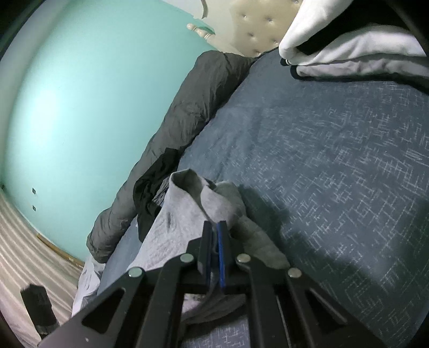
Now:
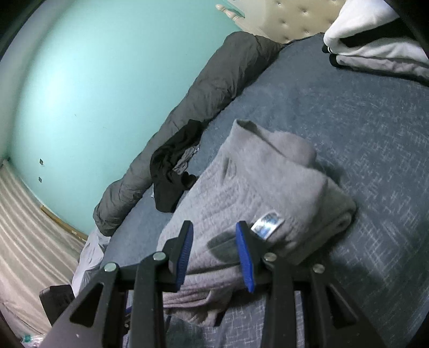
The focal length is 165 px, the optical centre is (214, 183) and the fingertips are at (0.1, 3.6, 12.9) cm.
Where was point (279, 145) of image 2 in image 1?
[204, 204]
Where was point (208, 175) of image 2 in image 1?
[159, 222]
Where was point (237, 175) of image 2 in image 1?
[177, 228]
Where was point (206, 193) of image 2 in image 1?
[158, 238]
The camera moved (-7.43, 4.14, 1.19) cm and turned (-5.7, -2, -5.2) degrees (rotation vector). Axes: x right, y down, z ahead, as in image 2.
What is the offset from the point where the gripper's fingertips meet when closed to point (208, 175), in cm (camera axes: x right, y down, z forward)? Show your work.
Same point in image 1: (159, 222)
Lens distortion: too large to triangulate
Estimated depth ≈ 24.5 cm
Right of the camera = (x - centre x) × depth / focal length = (208 - 214) × 24.5 / 165 = -0.9 cm
Down from the camera = (y - centre y) × depth / focal length = (175 - 183) × 24.5 / 165 = -1.2 cm
Offset = (right, down, depth) - fingertips = (-0.9, -1.2, 24.5) - (0.1, 3.6, 12.9) = (-1.0, -4.8, 11.6) cm
Between the fingers? no
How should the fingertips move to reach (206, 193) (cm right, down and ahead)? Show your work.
Same point in image 1: (158, 238)
Lens distortion: too large to triangulate
Estimated depth ≈ 22.0 cm
Right of the camera = (x - centre x) × depth / focal length = (206 - 214) × 22.0 / 165 = -1.1 cm
Down from the camera = (y - centre y) × depth / focal length = (193 - 183) × 22.0 / 165 = 1.3 cm
Offset = (right, down, depth) - fingertips = (-1.1, 1.3, 22.0) - (0.1, 3.6, 12.9) = (-1.2, -2.3, 9.1) cm
Between the fingers? no
